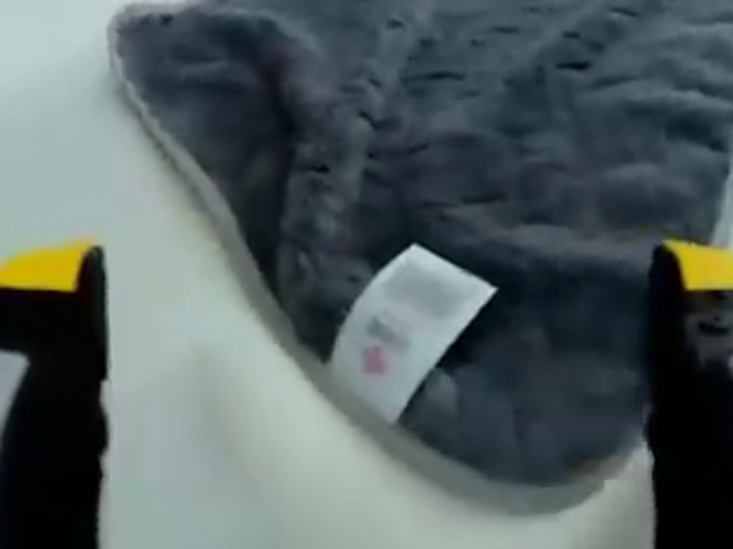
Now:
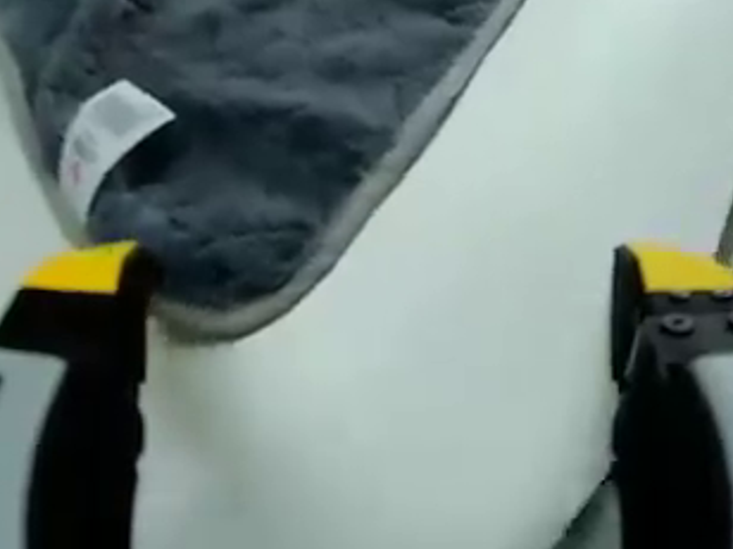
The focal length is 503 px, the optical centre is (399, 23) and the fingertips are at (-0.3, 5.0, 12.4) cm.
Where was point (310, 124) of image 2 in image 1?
[636, 284]
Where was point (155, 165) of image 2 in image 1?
[464, 344]
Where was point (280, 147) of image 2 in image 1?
[605, 313]
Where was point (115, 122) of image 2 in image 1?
[425, 303]
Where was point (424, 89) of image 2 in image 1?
[708, 231]
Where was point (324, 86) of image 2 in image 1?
[620, 232]
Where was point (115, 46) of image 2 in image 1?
[360, 181]
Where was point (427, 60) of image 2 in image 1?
[702, 196]
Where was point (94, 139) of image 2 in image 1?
[399, 322]
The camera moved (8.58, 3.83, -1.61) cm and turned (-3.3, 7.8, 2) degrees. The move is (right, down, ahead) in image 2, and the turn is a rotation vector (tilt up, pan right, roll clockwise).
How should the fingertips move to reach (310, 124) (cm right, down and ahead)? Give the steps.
Same point in image 1: (636, 284)
Lens distortion: too large to triangulate
Estimated depth ≈ 16.1 cm
Right of the camera = (x - centre x) * depth / focal length = (310 - 399) * 16.1 / 503 = -2.8 cm
Down from the camera = (y - centre y) * depth / focal length = (124 - 23) * 16.1 / 503 = 3.2 cm
Offset = (right, down, depth) - fingertips = (-2.8, 3.2, 16.1) - (-0.3, 5.0, 12.4) = (-2.5, -1.8, 3.7) cm
Is that point where the fingertips would close? no
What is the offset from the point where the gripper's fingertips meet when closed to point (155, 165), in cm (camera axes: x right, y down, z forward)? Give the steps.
Same point in image 1: (464, 344)
Lens distortion: too large to triangulate
Estimated depth ≈ 14.7 cm
Right of the camera ≈ -8.0 cm
Down from the camera ≈ 4.7 cm
Offset = (right, down, depth) - fingertips = (-8.0, 4.7, 14.7) - (-0.3, 5.0, 12.4) = (-7.7, -0.3, 2.3) cm
Is that point where the fingertips would close? no
